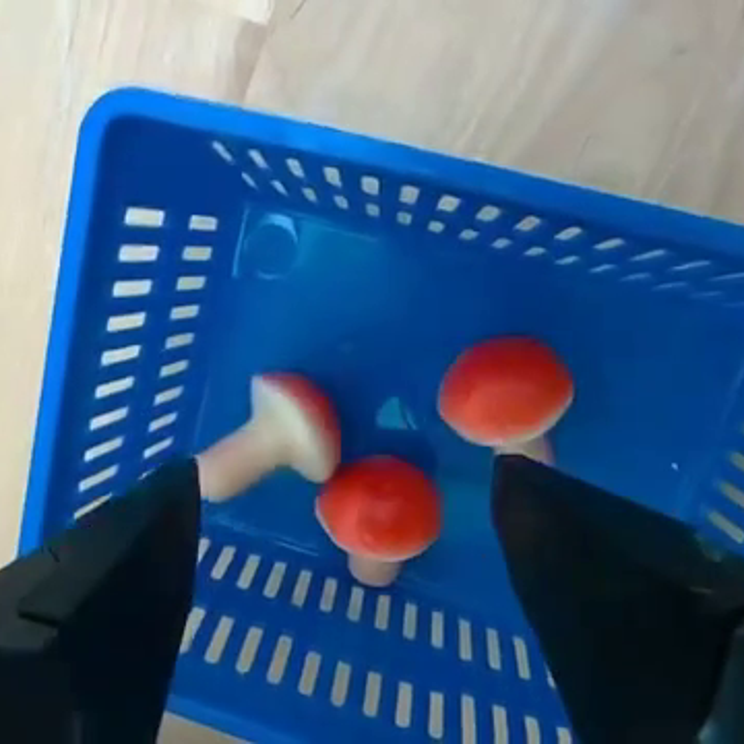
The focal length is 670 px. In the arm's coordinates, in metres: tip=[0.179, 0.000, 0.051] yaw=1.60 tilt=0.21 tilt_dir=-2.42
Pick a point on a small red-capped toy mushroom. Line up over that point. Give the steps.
Small red-capped toy mushroom: pixel (379, 503)
Where the gripper would land: (354, 410)
Offset right in the picture ≈ 0.007 m
Offset up in the picture ≈ -0.016 m
Picture right, in the arm's axes = (cos(yaw), sin(yaw)) = (cos(1.60), sin(1.60)) = (-0.029, 1.000)
Picture up, in the arm's axes = (-sin(yaw), cos(yaw)) = (-1.000, -0.029)
Move = offset right * picture right + offset up * picture up = 0.007 * (-0.029, 1.000) + (-0.016) * (-1.000, -0.029) = (0.016, 0.007) m
New position = tip + move = (0.179, 0.000) + (0.016, 0.007) = (0.195, 0.007) m
Distance to move = sqrt(0.016^2 + 0.007^2) = 0.017 m
Lined up before the move (within 0.02 m)? 0.017 < 0.02, so yes
